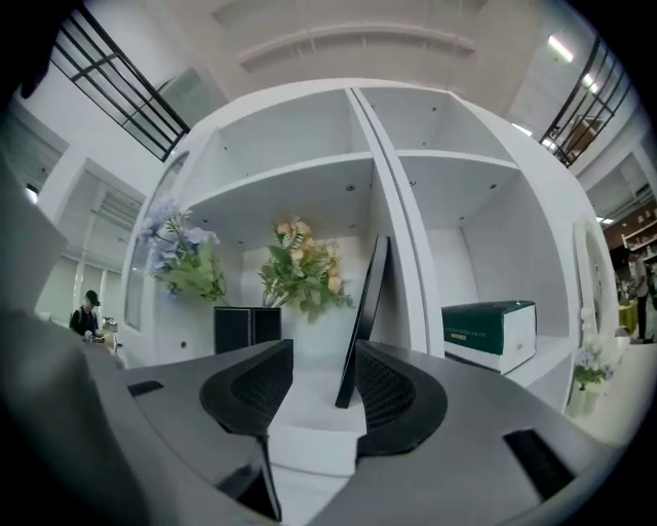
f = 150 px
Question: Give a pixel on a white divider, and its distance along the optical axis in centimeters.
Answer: x=394, y=257, 16.6 centimeters

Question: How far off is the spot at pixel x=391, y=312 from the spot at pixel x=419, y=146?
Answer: ~56.5 centimeters.

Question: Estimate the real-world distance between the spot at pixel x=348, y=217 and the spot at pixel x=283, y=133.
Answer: ~36.6 centimeters.

